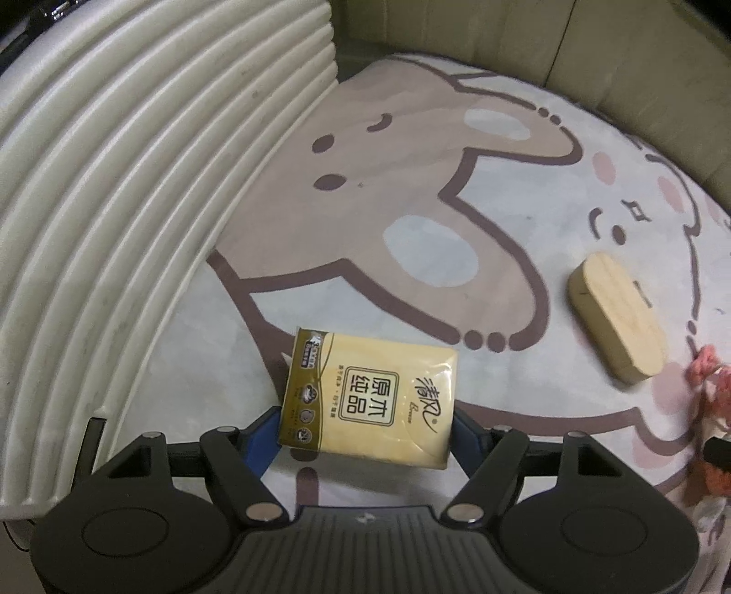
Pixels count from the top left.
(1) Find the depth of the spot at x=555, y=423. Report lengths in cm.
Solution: About 17.3cm from the camera.
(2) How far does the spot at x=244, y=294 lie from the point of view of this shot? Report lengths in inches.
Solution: Around 8.3in.
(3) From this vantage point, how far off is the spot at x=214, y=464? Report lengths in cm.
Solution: Around 7.8cm.
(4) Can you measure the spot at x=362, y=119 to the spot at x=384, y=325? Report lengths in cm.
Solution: I'd say 19.7cm.
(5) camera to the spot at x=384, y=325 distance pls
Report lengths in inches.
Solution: Approximately 7.8in.
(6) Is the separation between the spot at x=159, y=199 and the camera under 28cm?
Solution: yes
